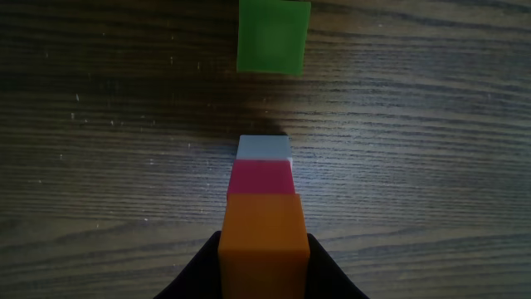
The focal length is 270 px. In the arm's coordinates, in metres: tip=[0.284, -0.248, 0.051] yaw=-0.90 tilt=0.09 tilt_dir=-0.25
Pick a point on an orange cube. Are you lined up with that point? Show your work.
Orange cube: at (262, 249)
Spot straight below the gripper: (260, 249)
Error right in the picture ≈ 0.001 m
Error up in the picture ≈ 0.014 m
Picture right, in the arm's axes = (cos(yaw), sin(yaw)) = (cos(-0.90), sin(-0.90)) = (0.622, -0.783)
Picture up, in the arm's axes = (-sin(yaw), cos(yaw)) = (0.783, 0.622)
Move = error right × picture right + error up × picture up = 0.001 × (0.622, -0.783) + 0.014 × (0.783, 0.622) = (0.012, 0.008) m
Goal = tip + move = (0.284, -0.248) + (0.012, 0.008) = (0.296, -0.240) m
Distance to move = √(0.012² + 0.008²) = 0.014 m
Lined up (within 0.02 m)? 0.014 < 0.02, so yes
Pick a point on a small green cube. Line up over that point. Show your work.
Small green cube: at (274, 20)
Spot straight below the gripper: (260, 249)
Error right in the picture ≈ 0.006 m
Error up in the picture ≈ 0.075 m
Picture right, in the arm's axes = (cos(yaw), sin(yaw)) = (cos(-0.90), sin(-0.90)) = (0.622, -0.783)
Picture up, in the arm's axes = (-sin(yaw), cos(yaw)) = (0.783, 0.622)
Move = error right × picture right + error up × picture up = 0.006 × (0.622, -0.783) + 0.075 × (0.783, 0.622) = (0.062, 0.042) m
Goal = tip + move = (0.284, -0.248) + (0.062, 0.042) = (0.346, -0.206) m
Distance to move = √(0.062² + 0.042²) = 0.075 m
Lined up to begin with (within 0.02 m)? 0.075 ≥ 0.02, so no
